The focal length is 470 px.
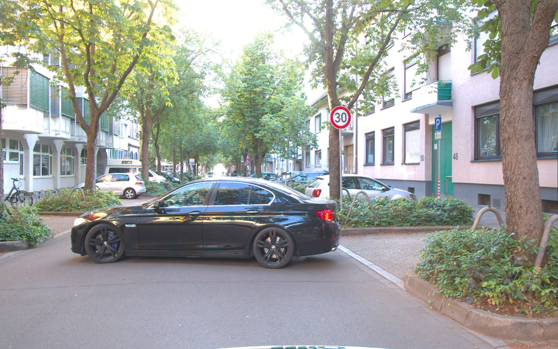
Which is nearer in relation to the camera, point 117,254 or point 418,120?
point 117,254

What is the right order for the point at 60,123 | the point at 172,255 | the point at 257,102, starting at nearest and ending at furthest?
the point at 172,255, the point at 60,123, the point at 257,102

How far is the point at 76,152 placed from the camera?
35613 millimetres

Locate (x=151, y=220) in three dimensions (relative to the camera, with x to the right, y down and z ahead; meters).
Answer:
(-2.21, 0.78, 7.85)

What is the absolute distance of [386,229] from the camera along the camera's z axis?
11830 millimetres

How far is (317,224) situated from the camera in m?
7.63

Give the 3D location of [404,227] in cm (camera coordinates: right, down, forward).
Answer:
(307, 136, 1195)

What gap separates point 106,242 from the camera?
26.1 ft

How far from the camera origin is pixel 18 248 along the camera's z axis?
31.4 feet

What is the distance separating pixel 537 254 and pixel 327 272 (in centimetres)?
312

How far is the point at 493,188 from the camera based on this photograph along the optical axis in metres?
16.0

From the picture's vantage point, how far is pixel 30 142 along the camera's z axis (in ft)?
87.0

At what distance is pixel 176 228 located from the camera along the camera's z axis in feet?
25.7

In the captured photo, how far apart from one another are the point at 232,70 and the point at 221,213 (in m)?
24.6

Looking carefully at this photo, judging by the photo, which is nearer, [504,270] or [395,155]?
[504,270]

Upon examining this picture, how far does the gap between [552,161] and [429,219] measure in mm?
3918

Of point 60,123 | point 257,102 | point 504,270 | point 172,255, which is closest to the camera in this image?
point 504,270

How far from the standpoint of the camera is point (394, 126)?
2510 centimetres

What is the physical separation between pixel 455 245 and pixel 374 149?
2337 centimetres

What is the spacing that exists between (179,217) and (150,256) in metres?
0.80

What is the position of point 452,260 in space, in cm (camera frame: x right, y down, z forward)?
(214, 108, 597)

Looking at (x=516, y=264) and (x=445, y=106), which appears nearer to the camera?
(x=516, y=264)

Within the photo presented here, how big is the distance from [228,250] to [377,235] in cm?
485
